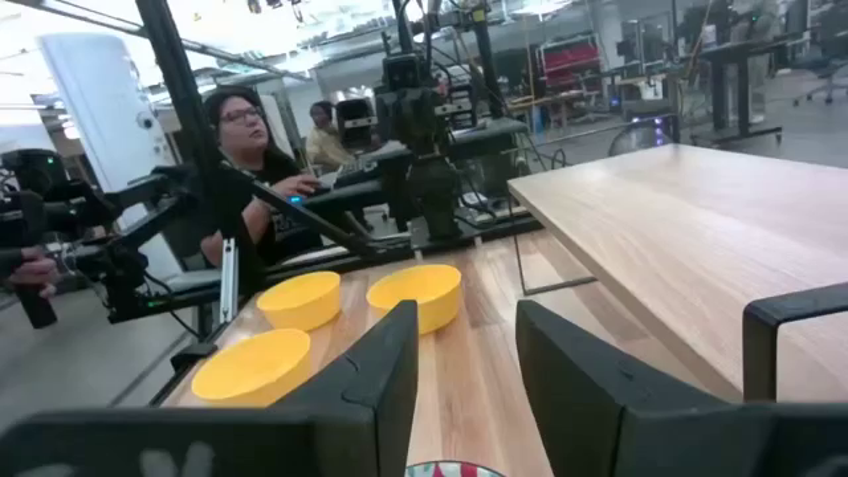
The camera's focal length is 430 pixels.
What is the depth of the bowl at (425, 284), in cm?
53.6
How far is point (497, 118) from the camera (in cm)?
155.1
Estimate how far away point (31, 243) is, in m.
0.61
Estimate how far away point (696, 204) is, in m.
0.28
